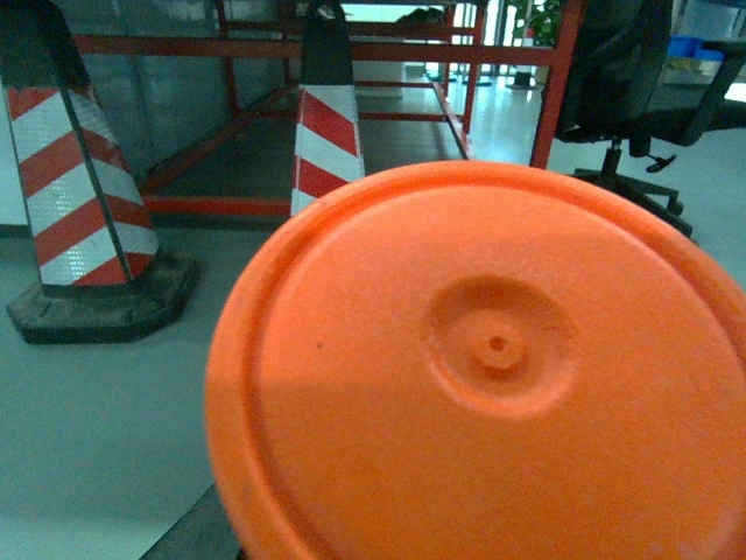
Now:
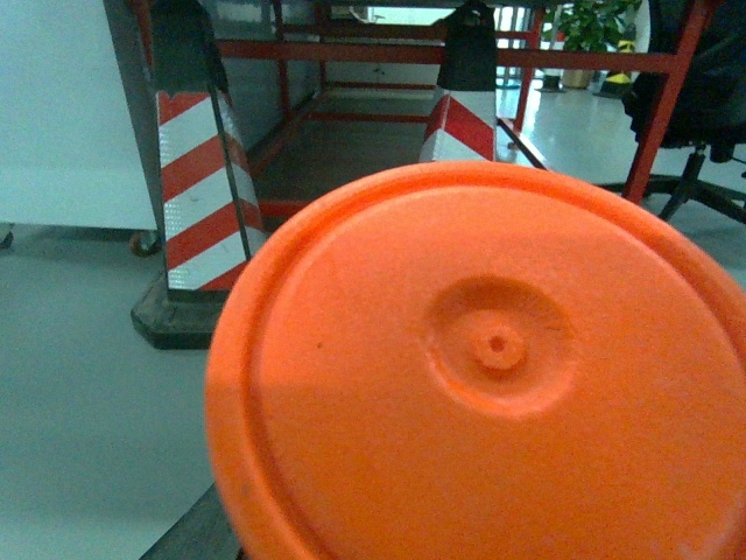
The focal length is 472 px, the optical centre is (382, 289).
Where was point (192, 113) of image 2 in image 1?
[43, 109]
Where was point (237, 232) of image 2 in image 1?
[104, 228]
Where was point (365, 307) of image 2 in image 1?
moved
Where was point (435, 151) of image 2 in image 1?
[297, 145]
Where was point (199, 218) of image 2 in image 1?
[64, 214]
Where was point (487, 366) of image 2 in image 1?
moved
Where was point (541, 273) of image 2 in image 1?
moved
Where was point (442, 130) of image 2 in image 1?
[301, 124]
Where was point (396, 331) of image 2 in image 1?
moved
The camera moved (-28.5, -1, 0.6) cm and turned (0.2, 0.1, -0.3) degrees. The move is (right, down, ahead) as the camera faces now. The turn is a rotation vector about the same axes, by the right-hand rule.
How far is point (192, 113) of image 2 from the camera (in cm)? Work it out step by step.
Match in image 1: (43, 109)
Lens distortion: small
Without the rotation = (43, 109) rotated by (-0.2, -0.1, 0.3) degrees = (43, 109)
Disparity in x = 43 - 192 = -149 px
Pixels from centre = 43 - 382 = -339 px
Depth = (focal length * move right - pixels from centre * move ahead) / disparity = (472 * (-28.5) - (-339) * 0.6) / (-149) = (-13452 - (-203.4)) / (-149) = -13248.6 / (-149) = 88.9 cm
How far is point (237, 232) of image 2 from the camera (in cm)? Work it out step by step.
Match in image 1: (104, 228)
Lens distortion: small
Without the rotation = (104, 228) rotated by (-0.2, -0.1, 0.3) degrees = (103, 228)
Disparity in x = 103 - 237 = -134 px
Pixels from centre = 103 - 382 = -279 px
Depth = (focal length * move right - pixels from centre * move ahead) / disparity = (472 * (-28.5) - (-279) * 0.6) / (-134) = (-13452 - (-167.4)) / (-134) = -13284.6 / (-134) = 99.1 cm
